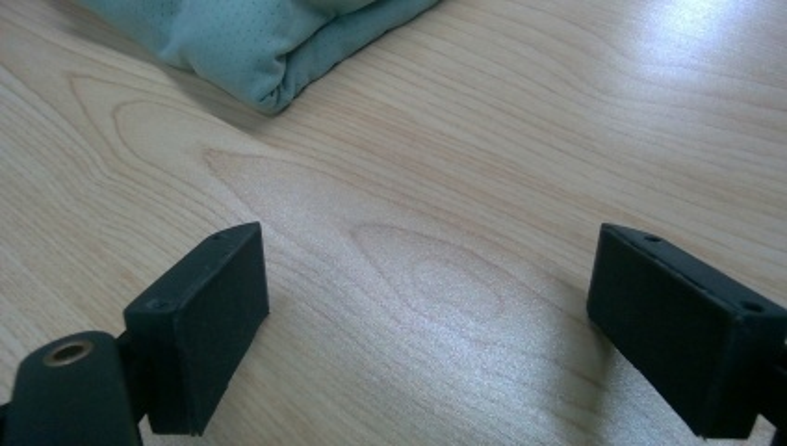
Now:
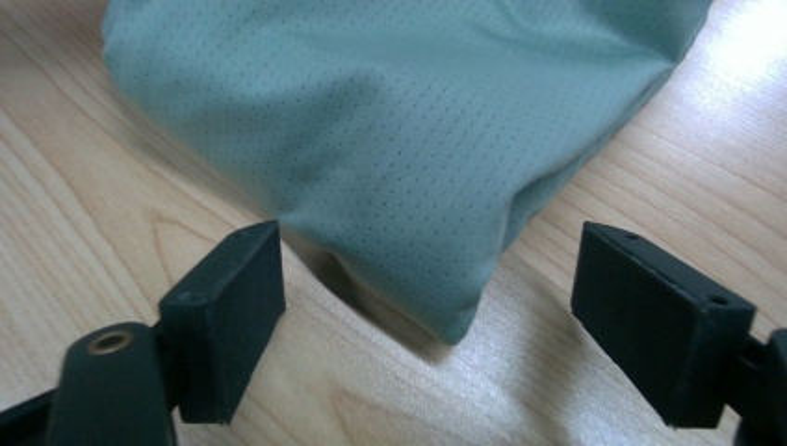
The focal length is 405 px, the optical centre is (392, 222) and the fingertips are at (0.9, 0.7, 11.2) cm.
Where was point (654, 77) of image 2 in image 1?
out of view
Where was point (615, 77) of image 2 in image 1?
out of view
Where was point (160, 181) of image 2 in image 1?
[74, 55]
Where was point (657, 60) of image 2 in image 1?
out of view
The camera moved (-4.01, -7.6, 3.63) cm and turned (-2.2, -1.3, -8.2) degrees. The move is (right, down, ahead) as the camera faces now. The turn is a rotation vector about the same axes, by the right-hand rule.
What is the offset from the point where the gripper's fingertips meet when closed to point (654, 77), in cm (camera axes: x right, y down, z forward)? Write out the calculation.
Same point in image 1: out of view, so can't triangulate
Depth by eye ~ 12.4 cm
Right of the camera = (x - centre x) * depth / focal length = (654 - 392) * 12.4 / 405 = 8.0 cm
Down from the camera = (y - centre y) * depth / focal length = (77 - 222) * 12.4 / 405 = -4.4 cm
Offset = (right, down, depth) - fingertips = (8.0, -4.4, 12.4) - (0.9, 0.7, 11.2) = (7.1, -5.1, 1.2) cm
Would the fingertips close on that exact spot? no
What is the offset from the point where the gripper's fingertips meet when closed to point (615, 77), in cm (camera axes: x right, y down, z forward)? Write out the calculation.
Same point in image 1: out of view, so can't triangulate
Depth by eye ~ 11.7 cm
Right of the camera = (x - centre x) * depth / focal length = (615 - 392) * 11.7 / 405 = 6.4 cm
Down from the camera = (y - centre y) * depth / focal length = (77 - 222) * 11.7 / 405 = -4.2 cm
Offset = (right, down, depth) - fingertips = (6.4, -4.2, 11.7) - (0.9, 0.7, 11.2) = (5.5, -4.9, 0.5) cm
Would the fingertips close on that exact spot? no
